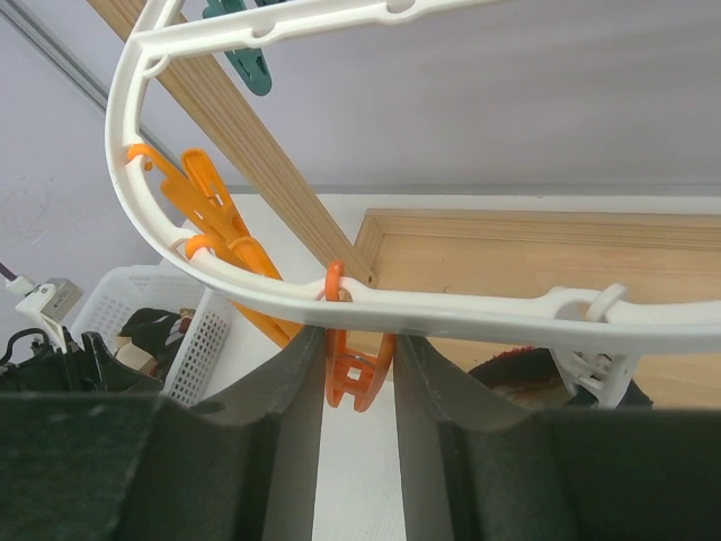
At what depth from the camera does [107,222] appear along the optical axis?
0.842 metres

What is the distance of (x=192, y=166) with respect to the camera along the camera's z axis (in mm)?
208

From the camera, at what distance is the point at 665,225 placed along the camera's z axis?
498 millimetres

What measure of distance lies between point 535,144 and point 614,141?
0.305 ft

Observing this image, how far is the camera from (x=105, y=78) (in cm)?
75.5

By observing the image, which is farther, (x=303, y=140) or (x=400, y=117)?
(x=303, y=140)

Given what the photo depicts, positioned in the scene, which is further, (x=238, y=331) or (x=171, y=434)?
(x=238, y=331)

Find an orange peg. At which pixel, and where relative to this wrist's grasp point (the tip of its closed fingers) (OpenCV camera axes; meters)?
(358,378), offset (0.000, 0.019, 0.008)

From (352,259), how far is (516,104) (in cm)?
28.3

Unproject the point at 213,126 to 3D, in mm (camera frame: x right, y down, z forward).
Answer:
(-121, -122, 356)

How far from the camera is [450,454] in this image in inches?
2.12

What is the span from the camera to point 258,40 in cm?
18.9

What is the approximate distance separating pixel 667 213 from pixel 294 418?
56.7cm

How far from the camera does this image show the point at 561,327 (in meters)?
0.102

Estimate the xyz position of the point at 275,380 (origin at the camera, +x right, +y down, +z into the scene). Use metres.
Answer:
(-0.018, 0.021, 0.089)

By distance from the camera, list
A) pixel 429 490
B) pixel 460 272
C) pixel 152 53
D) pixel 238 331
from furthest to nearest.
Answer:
pixel 238 331 > pixel 460 272 > pixel 152 53 > pixel 429 490

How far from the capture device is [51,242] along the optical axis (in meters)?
0.760

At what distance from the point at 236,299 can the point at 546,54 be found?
48.2 cm

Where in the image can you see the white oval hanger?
(473, 306)
